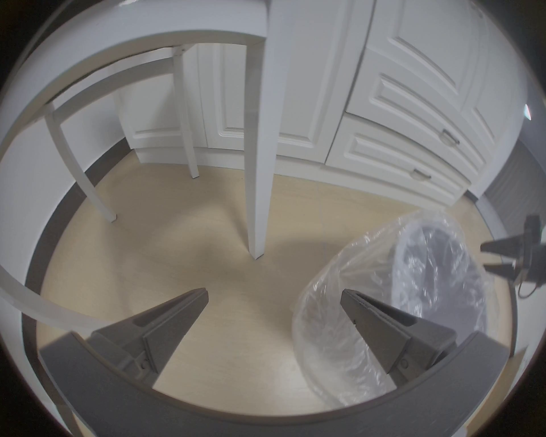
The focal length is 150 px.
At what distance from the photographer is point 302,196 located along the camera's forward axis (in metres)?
0.475

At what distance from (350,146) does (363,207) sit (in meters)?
0.218

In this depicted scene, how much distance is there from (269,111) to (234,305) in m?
0.314

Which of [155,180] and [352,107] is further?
[155,180]

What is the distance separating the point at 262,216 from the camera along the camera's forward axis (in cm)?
21.7

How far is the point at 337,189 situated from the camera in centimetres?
52.3

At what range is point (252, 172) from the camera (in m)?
0.154

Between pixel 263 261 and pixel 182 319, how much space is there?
0.271 meters

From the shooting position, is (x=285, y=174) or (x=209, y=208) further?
(x=285, y=174)

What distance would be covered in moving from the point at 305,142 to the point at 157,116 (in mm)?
506

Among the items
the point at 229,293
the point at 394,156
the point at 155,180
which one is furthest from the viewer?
the point at 155,180

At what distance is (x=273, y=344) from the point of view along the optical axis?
0.226 m

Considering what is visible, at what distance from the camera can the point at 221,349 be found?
20.9cm

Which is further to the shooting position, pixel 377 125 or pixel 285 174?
pixel 285 174

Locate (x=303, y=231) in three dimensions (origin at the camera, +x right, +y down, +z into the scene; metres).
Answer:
(0.082, 0.032, 0.392)

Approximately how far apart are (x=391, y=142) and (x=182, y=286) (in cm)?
69.0

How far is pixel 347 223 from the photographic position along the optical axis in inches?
16.78

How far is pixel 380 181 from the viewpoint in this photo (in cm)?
48.2

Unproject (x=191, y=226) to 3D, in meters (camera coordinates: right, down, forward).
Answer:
(-0.214, 0.020, 0.361)

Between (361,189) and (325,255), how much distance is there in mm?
355

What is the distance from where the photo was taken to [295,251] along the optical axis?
1.156ft

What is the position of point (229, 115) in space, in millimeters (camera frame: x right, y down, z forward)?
(-126, -301, 364)

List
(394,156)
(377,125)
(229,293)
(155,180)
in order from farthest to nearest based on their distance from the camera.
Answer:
(155,180) → (394,156) → (377,125) → (229,293)
